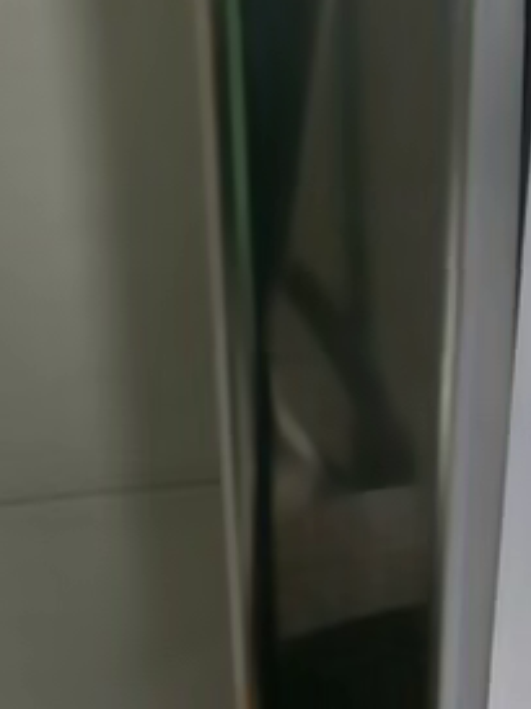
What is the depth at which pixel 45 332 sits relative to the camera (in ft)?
0.258

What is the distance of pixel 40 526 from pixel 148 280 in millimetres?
22

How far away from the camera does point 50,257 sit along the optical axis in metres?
0.077

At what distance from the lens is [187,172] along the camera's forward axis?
7.7 centimetres

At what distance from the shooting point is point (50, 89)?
2.92 inches

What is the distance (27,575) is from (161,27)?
0.141ft

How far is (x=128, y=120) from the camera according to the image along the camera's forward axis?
0.247 feet

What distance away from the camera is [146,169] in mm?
76

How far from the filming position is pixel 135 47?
74mm

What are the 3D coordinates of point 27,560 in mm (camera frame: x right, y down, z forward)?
(-19, 17, 84)

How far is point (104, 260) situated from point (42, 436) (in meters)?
0.015

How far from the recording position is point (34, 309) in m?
0.078

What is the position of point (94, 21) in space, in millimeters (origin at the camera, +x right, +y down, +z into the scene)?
(-11, -22, 74)

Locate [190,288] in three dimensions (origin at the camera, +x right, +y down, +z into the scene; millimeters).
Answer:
(-5, -5, 79)

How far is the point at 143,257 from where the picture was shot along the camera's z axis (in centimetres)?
7.8
